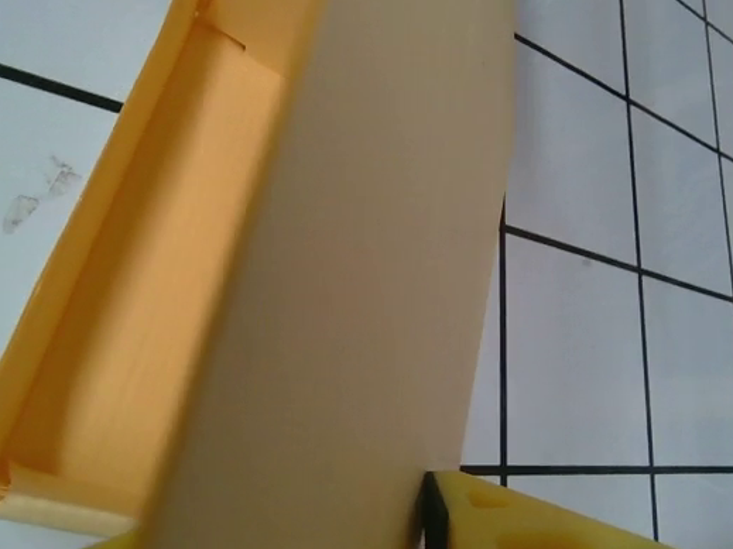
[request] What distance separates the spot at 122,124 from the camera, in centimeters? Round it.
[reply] roughly 15 centimeters
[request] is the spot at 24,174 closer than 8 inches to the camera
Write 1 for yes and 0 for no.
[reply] 1
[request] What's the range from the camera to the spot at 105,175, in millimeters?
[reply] roughly 149 millimeters
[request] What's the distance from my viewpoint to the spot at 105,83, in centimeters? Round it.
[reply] roughly 16 centimeters
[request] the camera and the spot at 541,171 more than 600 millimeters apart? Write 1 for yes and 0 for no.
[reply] 0
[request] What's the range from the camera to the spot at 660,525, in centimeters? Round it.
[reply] roughly 26 centimeters
